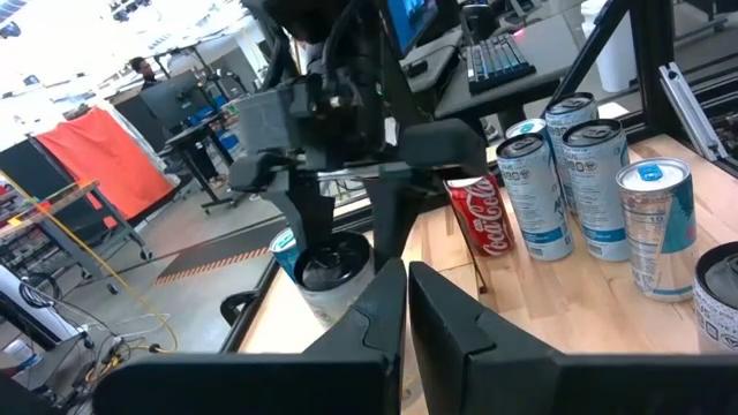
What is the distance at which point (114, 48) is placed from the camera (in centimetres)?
486.9

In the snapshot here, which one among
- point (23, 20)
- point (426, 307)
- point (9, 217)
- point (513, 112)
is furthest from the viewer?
point (23, 20)

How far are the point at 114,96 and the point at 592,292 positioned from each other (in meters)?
6.261

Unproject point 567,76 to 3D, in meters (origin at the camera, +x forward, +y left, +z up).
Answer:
(0.564, -0.297, 0.204)

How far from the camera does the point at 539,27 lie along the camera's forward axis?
1.223 metres

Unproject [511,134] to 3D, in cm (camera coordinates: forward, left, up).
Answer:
(46.1, -17.2, 9.5)

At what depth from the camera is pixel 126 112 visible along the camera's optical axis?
5.251m

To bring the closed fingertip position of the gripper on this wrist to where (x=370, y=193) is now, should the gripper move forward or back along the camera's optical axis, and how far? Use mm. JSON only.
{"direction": "forward", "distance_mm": 125}

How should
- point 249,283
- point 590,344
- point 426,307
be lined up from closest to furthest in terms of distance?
point 426,307 < point 590,344 < point 249,283

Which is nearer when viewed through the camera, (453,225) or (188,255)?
(453,225)

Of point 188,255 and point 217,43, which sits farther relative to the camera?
point 217,43

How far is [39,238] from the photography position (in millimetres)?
3777

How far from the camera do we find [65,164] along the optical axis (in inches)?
182.38

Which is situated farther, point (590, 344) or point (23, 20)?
point (23, 20)

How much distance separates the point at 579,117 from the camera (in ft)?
1.402

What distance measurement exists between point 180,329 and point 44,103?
4.181 meters

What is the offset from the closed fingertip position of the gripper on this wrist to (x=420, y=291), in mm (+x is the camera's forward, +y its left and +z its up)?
(-23, -1, 1)

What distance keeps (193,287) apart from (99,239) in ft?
7.285

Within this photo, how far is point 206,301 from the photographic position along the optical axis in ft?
9.071

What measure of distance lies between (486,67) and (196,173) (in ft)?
13.956

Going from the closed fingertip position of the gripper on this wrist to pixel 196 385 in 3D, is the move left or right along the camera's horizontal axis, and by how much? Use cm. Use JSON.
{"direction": "left", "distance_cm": 2.7}

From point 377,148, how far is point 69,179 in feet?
18.970

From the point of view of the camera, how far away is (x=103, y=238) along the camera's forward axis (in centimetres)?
442.3

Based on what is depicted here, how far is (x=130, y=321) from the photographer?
306.7 cm

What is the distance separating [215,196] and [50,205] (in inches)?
61.26

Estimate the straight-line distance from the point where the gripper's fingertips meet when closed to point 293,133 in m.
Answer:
0.126

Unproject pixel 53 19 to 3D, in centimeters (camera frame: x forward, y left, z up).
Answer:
(452.3, 389.0, 234.4)
